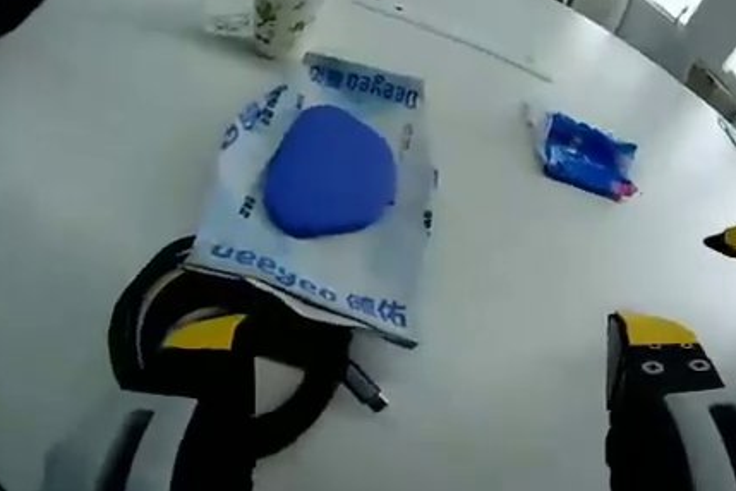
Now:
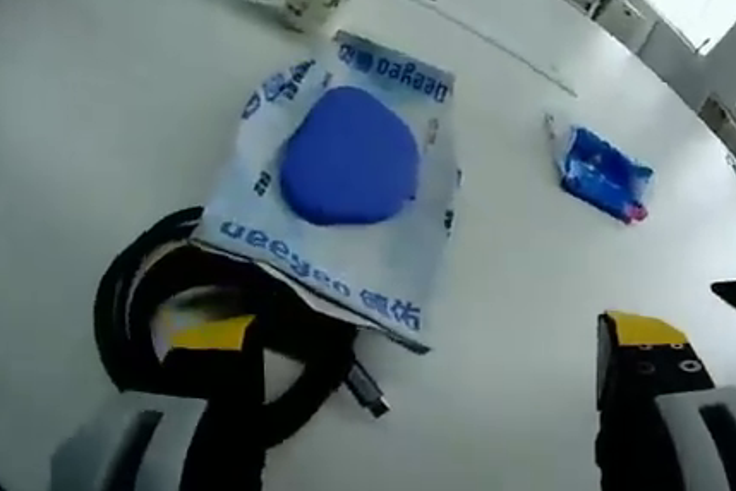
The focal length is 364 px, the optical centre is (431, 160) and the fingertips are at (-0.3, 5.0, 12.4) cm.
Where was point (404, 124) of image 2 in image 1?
[377, 134]
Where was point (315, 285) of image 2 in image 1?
[301, 293]
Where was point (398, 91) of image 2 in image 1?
[369, 103]
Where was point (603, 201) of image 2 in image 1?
[588, 183]
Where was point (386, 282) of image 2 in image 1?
[372, 285]
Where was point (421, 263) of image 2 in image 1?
[403, 264]
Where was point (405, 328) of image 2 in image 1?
[392, 326]
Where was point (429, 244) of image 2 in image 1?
[410, 245]
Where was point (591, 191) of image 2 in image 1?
[574, 174]
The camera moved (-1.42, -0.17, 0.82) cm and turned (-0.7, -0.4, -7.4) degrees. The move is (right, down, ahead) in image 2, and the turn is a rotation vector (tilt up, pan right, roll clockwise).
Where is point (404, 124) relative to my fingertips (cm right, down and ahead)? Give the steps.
Match in image 1: (377, 134)
Lens distortion: small
With the camera's turn undone = (377, 134) rotated by (0.7, 0.4, 7.4) degrees = (384, 123)
Parallax in x = 384 - 404 = -20 px
Pixels from centre = 384 - 431 = -47 px
Depth = (focal length * move right - pixels from centre * move ahead) / parallax = (364 * (-1.42) - (-47) * 0.82) / (-20) = (-516.88 - (-38.54)) / (-20) = -478.34 / (-20) = 23.9 cm
Right of the camera = (x - centre x) * depth / focal length = (404 - 431) * 23.9 / 364 = -1.8 cm
Down from the camera = (y - centre y) * depth / focal length = (124 - 160) * 23.9 / 364 = -2.4 cm
Offset = (right, down, depth) - fingertips = (-1.8, -2.4, 23.9) - (-0.3, 5.0, 12.4) = (-1.5, -7.4, 11.5) cm
Between the fingers? no
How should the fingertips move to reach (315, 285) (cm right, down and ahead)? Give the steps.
Match in image 1: (301, 293)
Lens distortion: too large to triangulate
Estimated depth ~ 12.2 cm
Right of the camera ~ -4.2 cm
Down from the camera ~ 4.5 cm
Offset = (right, down, depth) - fingertips = (-4.2, 4.5, 12.2) - (-0.3, 5.0, 12.4) = (-3.9, -0.5, -0.2) cm
Between the fingers? maybe
